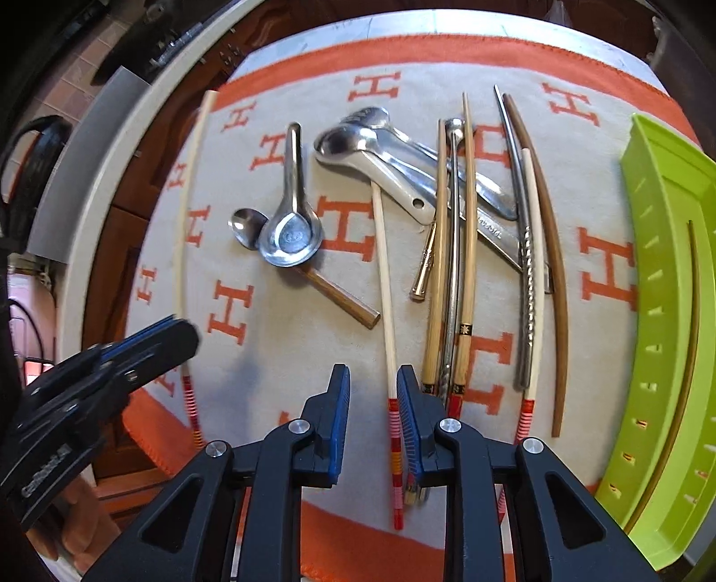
### What depth does the camera see the point at (347, 526) at? Tell me briefly.
The camera sees the point at (347, 526) at a depth of 14.2 centimetres.

### What depth does the camera see the point at (326, 479) at? Tell me briefly.
The camera sees the point at (326, 479) at a depth of 6.5 centimetres.

### What depth does the camera see the point at (489, 281) at? Tell me briefly.
The camera sees the point at (489, 281) at a depth of 14.0 centimetres.

### What depth does the camera see the point at (539, 218) at? Tell me briefly.
The camera sees the point at (539, 218) at a depth of 12.9 centimetres.

### What depth does the camera see the point at (243, 290) at? Tell me briefly.
The camera sees the point at (243, 290) at a depth of 19.0 centimetres.

### What depth does the camera see the point at (431, 494) at? Tell me briefly.
The camera sees the point at (431, 494) at a depth of 13.1 centimetres.

### the depth at the point at (450, 137)? Tell me briefly.
In this image, the depth of the point at (450, 137) is roughly 15.3 centimetres.

